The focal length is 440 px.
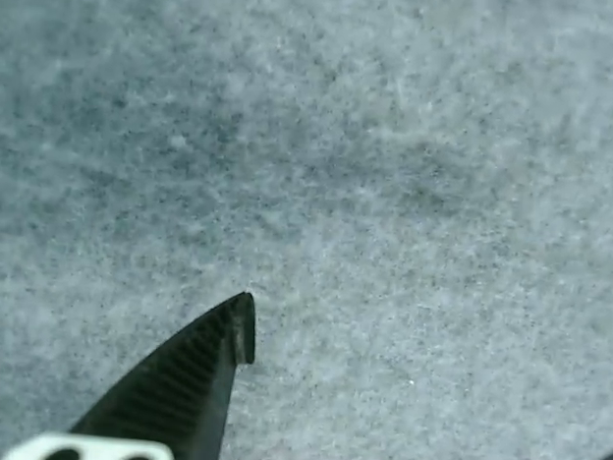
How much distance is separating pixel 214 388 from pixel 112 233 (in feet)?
0.241

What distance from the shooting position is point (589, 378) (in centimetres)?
17.2

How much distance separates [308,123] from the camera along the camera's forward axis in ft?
0.476

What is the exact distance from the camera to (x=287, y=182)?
0.148 m

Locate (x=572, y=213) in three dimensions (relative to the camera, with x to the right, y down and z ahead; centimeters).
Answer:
(9.4, -0.6, 15.9)

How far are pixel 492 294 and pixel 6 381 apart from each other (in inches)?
6.80

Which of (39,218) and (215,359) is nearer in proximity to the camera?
(215,359)

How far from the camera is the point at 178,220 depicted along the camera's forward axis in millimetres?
147

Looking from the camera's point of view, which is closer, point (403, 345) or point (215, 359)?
point (215, 359)

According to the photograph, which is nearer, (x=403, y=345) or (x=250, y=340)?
(x=250, y=340)

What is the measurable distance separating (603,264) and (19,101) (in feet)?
0.672

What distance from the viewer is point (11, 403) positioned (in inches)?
6.01

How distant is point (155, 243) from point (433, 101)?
4.06 inches

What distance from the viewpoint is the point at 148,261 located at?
14.8cm

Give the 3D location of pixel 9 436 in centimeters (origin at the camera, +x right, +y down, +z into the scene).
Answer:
(-10.5, 7.3, 15.5)

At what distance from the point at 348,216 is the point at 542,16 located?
0.091 m

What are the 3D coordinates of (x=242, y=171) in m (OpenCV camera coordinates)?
(-0.021, -0.019, 0.146)

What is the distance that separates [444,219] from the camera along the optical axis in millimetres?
155

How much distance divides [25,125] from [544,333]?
7.52 inches

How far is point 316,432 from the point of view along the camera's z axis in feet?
0.540

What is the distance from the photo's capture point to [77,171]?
141 millimetres
